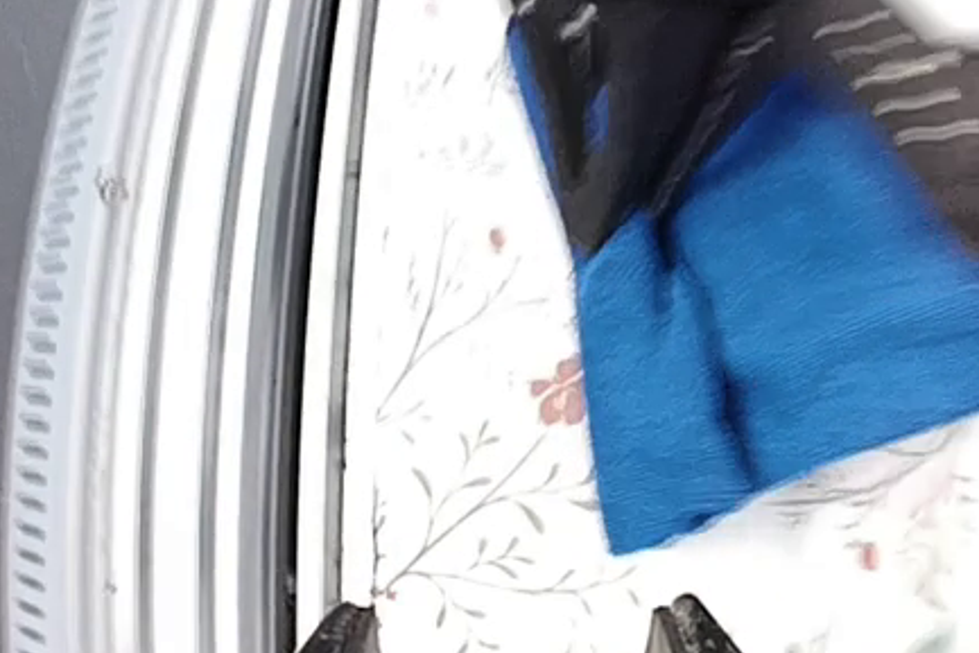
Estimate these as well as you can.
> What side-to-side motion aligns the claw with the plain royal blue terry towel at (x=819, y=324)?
Right: 75 mm.
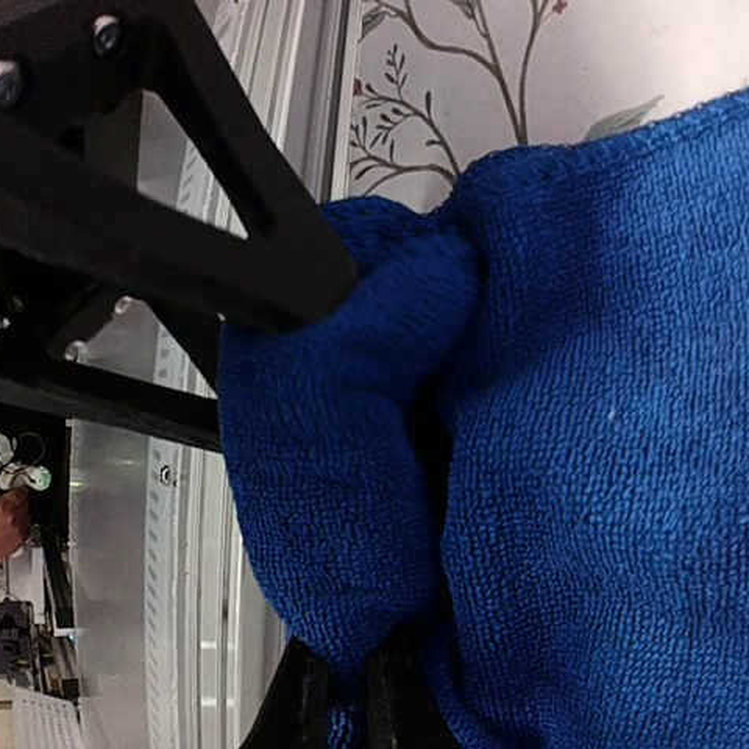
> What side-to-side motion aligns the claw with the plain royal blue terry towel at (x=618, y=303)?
Right: 40 mm.
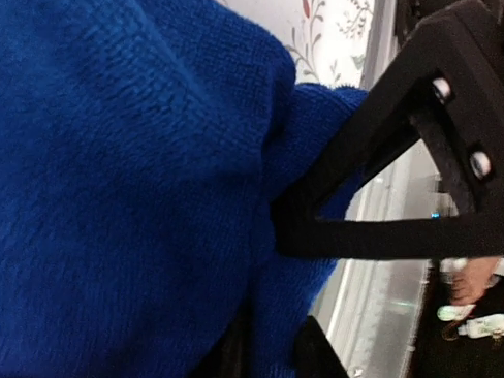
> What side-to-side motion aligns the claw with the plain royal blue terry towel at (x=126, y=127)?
Left: 28 mm.
